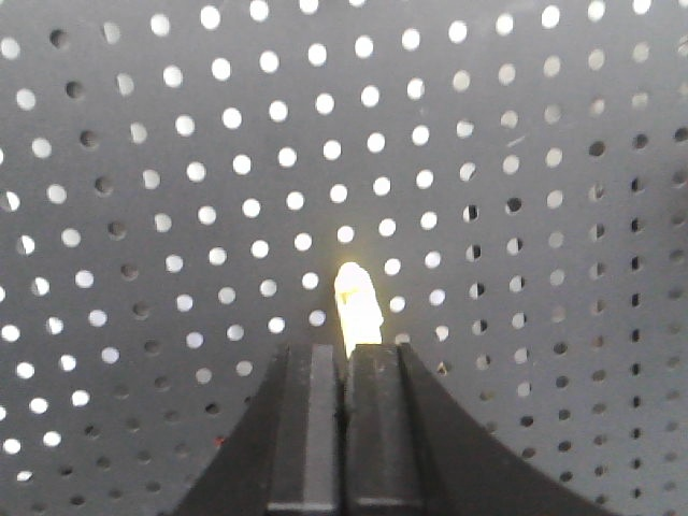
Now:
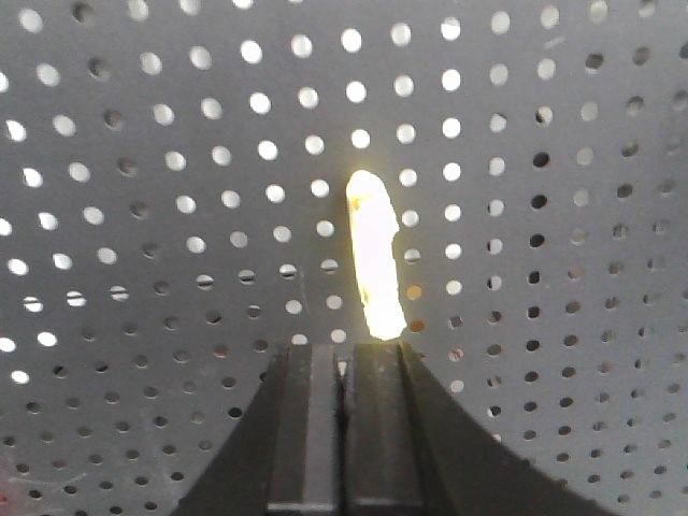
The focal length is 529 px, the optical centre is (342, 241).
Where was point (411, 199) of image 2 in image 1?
[396, 286]
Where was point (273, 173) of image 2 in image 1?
[266, 269]
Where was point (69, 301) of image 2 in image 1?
[74, 401]
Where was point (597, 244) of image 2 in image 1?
[577, 320]
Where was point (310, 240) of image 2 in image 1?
[303, 329]
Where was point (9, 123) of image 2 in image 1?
[21, 238]
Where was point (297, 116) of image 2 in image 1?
[285, 218]
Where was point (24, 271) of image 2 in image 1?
[32, 374]
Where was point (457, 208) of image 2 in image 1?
[441, 292]
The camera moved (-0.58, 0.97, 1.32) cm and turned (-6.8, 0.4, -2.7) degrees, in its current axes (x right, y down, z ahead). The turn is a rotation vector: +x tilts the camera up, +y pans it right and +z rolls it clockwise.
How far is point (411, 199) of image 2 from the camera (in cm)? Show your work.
Same point in image 1: (396, 286)
Lens distortion: small
Corrected for the turn = (396, 286) rotated by (6.8, -0.4, 2.7) degrees = (391, 226)
Parallax in y = 226 − 199 = 27 px
Pixels from centre = 226 − 241 = -15 px
Depth = (focal length × move down − pixels from centre × move ahead) / parallax = (529 × 0.97 − (-15) × 1.32) / 27 = (513.13 − (-19.8)) / 27 = 532.93 / 27 = 19.7 cm
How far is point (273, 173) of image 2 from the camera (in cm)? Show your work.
Same point in image 1: (266, 269)
Lens distortion: small
Corrected for the turn = (266, 269) rotated by (6.8, -0.4, 2.7) degrees = (262, 202)
Parallax in y = 202 − 173 = 29 px
Pixels from centre = 202 − 241 = -39 px
Depth = (focal length × move down − pixels from centre × move ahead) / parallax = (529 × 0.97 − (-39) × 1.32) / 29 = (513.13 − (-51.48)) / 29 = 564.61 / 29 = 19.5 cm
